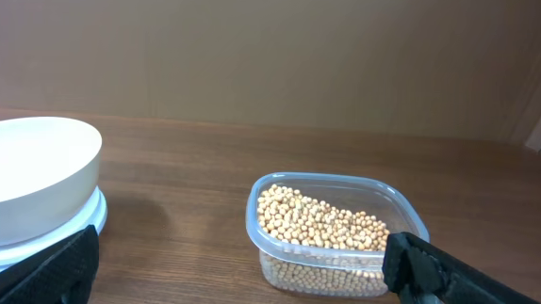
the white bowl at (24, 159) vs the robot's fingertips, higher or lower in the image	higher
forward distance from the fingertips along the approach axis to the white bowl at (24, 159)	242 mm
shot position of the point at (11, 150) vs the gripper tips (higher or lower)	higher
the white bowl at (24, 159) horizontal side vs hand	left
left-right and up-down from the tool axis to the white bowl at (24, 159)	left: 266 mm; down: 106 mm
